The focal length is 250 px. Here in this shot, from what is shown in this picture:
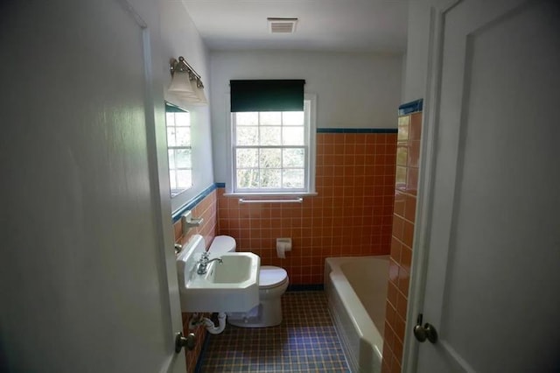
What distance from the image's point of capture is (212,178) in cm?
249

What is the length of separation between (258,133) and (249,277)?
1.57 metres

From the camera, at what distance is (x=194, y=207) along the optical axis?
5.97 ft

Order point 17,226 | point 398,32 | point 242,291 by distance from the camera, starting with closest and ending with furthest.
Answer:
point 17,226 → point 242,291 → point 398,32

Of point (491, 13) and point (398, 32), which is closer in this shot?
point (491, 13)

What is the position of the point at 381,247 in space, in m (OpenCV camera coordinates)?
(1.15, 0.69, 2.80)

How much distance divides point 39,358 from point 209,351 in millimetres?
1923

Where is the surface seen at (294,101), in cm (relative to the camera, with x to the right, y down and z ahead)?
(15, -86, 249)

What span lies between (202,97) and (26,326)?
1563 mm

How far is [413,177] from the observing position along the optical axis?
3.09 ft

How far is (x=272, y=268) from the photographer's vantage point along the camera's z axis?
7.72 ft

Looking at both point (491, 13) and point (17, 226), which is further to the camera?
point (491, 13)

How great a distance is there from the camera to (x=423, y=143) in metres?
0.85

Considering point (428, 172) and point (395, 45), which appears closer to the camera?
point (428, 172)

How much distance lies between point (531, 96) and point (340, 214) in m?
2.24

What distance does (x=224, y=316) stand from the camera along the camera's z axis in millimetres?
1794

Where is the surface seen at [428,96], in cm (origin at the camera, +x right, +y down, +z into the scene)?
(49, -30, 83)

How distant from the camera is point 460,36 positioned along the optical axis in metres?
0.70

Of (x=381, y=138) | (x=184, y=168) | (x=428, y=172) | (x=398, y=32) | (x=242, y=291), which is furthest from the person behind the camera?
(x=381, y=138)

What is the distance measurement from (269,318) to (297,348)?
0.33 metres

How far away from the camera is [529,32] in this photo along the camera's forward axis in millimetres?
535

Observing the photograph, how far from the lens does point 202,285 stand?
1415 millimetres

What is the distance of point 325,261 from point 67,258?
2.58 meters
